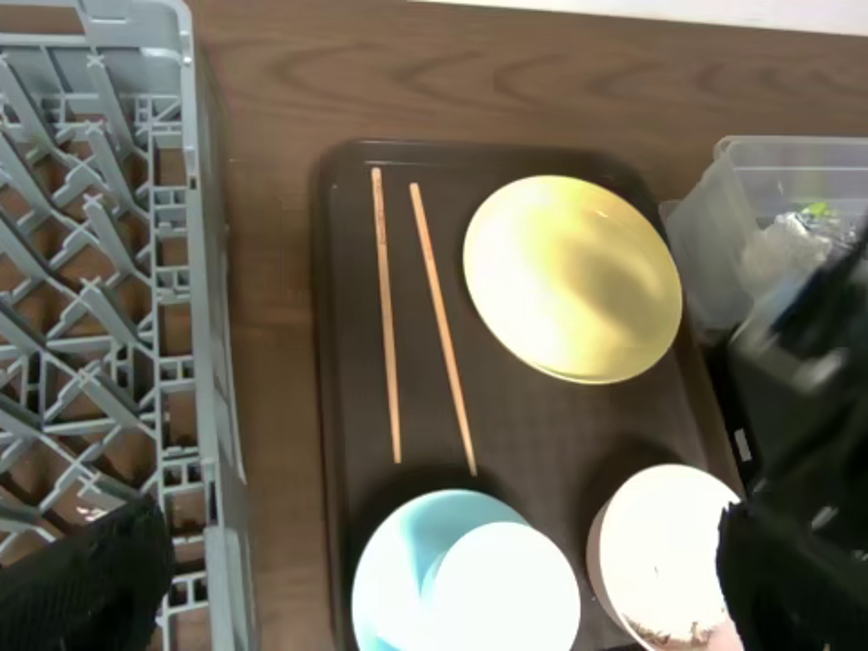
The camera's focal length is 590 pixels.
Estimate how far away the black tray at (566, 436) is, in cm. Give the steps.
Physical size: about 30.0 cm
Opposite edges: (322, 404), (707, 383)
Apparent size = sqrt((707 - 322)^2 + (404 - 383)^2) = 386 px
Depth = focal length * physical size / apparent size = 590 * 30.0 / 386 = 45.9 cm
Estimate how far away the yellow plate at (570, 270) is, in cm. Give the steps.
Physical size: about 18.6 cm
Opposite edges: (468, 228), (675, 331)
Apparent size = sqrt((675 - 468)^2 + (331 - 228)^2) = 231 px
Depth = focal length * physical size / apparent size = 590 * 18.6 / 231 = 47.5 cm
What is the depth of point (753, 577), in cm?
8.5
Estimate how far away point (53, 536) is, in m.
0.332
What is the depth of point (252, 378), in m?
0.402
